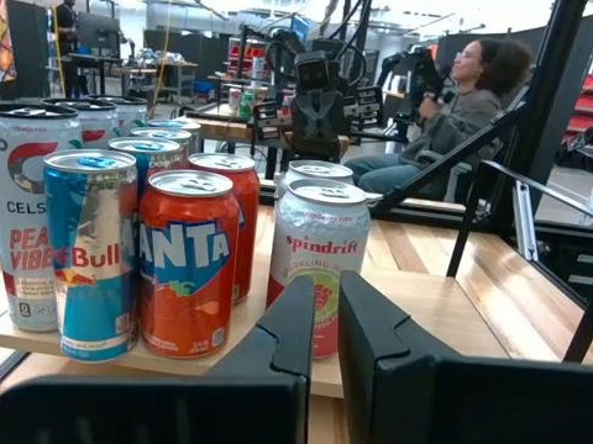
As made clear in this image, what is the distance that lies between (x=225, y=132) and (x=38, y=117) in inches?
61.29

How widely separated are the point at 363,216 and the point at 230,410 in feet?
0.809

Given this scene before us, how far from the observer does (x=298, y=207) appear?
0.886 feet

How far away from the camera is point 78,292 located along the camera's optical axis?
0.245 m

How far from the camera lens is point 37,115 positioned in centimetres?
24.7

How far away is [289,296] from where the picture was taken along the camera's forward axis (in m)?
0.089

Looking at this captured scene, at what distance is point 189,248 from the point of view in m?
0.247

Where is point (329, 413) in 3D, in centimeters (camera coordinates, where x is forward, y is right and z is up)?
(30.6, 2.5, -14.7)

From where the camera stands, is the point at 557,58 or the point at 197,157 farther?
the point at 557,58

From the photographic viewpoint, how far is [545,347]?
0.436 meters

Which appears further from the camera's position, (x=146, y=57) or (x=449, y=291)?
(x=146, y=57)

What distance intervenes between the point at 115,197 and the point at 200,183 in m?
0.055

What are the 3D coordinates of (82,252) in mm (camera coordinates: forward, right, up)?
(236, -130, -18)

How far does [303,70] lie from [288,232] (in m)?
0.365

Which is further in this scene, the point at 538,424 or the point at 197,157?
the point at 197,157

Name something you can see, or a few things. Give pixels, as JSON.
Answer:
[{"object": "table", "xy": [416, 269]}]

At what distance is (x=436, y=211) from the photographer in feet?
2.669

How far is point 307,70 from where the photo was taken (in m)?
0.563
